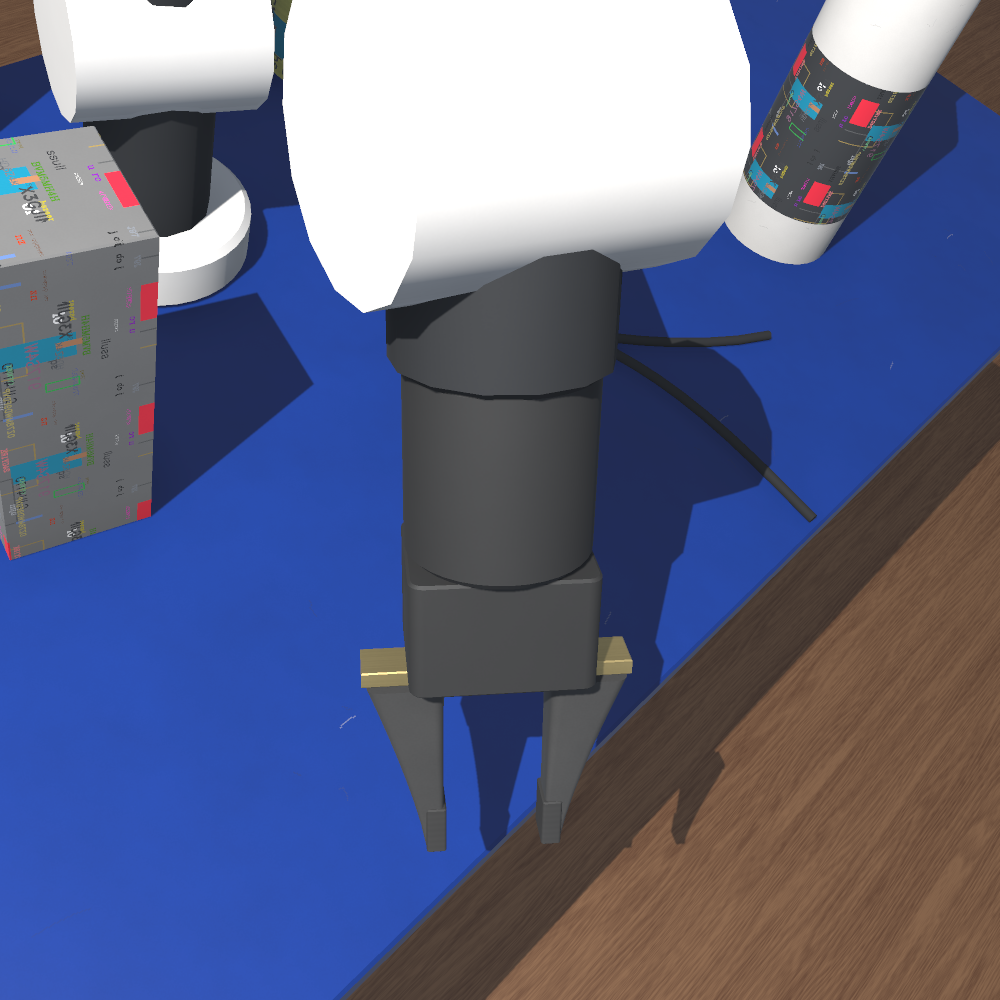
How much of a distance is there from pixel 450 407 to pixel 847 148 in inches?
22.51

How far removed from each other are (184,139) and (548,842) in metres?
0.434

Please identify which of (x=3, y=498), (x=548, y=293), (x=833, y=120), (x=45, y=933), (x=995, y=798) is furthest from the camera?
(x=995, y=798)

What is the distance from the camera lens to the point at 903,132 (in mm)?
1054

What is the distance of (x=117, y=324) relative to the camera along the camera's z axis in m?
0.500

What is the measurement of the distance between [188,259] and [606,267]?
1.388 feet

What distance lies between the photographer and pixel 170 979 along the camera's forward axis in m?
0.498

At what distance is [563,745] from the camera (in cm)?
42.8

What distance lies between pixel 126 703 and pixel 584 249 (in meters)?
0.353

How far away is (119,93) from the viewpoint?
1.965 feet

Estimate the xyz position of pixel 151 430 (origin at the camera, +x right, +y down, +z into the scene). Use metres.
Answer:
(-0.168, -0.034, 0.569)

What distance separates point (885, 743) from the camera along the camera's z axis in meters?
1.762

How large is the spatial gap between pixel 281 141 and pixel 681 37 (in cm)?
57.3

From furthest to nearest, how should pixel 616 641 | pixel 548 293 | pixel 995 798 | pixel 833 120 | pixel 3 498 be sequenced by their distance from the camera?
pixel 995 798
pixel 833 120
pixel 3 498
pixel 616 641
pixel 548 293

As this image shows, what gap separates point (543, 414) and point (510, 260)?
0.167 ft

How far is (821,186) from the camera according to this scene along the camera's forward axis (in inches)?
33.04

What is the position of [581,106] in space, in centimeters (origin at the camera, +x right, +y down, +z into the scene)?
(2.1, -10.0, 29.9)

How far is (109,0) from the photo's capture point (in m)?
0.571

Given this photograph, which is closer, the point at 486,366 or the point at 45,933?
the point at 486,366

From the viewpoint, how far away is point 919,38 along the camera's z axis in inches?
29.39

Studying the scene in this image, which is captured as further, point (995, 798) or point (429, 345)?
point (995, 798)

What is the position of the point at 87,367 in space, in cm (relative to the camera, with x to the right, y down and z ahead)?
(-17.9, -5.7, 51.1)
